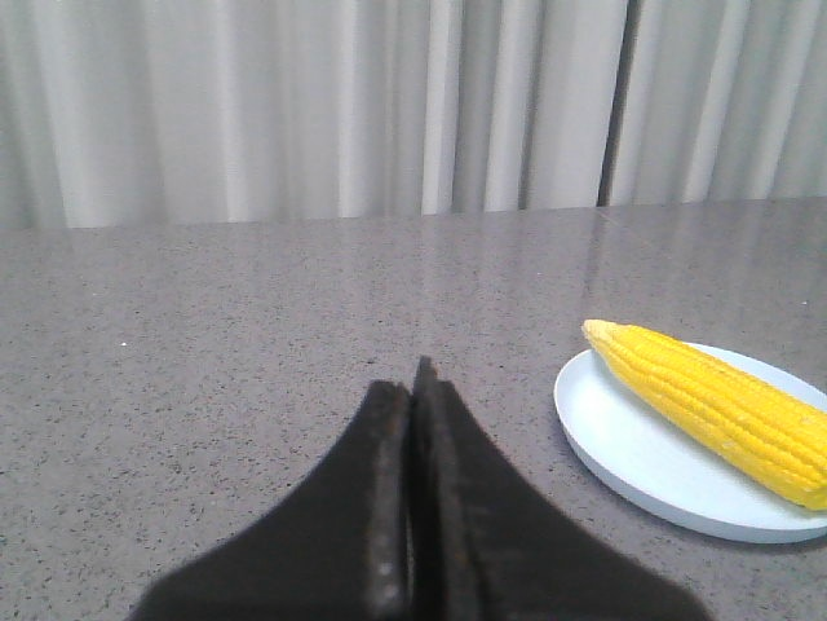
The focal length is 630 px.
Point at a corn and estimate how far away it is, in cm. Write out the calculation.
Pixel: (759, 427)
Endpoints: (694, 437), (730, 365)
Apparent size = √((730 − 694)² + (437 − 365)²) = 80 px
Physical size ≈ 4.8 cm
Depth = focal length × physical size ÷ apparent size = 630 × 4.8 ÷ 80 = 37.8 cm
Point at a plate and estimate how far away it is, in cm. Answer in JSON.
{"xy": [636, 452], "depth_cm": 38.2}
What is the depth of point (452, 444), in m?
0.093
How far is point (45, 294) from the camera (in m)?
0.564
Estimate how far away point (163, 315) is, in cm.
53.3
